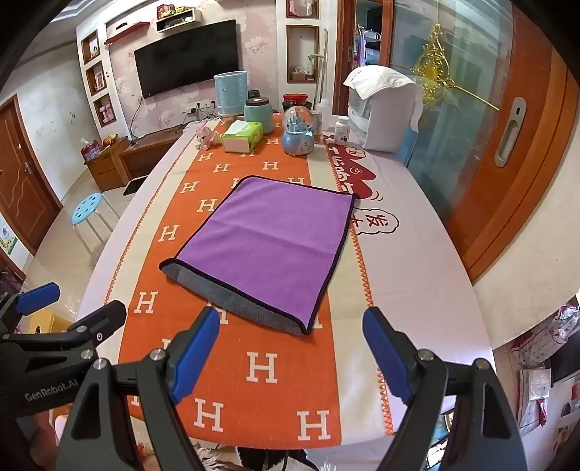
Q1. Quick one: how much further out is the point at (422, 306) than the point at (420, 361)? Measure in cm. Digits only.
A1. 26.9

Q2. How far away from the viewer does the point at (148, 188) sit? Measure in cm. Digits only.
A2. 57.4

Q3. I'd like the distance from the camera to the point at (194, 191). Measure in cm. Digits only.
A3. 54.7

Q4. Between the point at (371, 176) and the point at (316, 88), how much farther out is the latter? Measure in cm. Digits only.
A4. 106.0

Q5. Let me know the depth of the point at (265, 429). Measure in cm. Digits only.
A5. 22.7

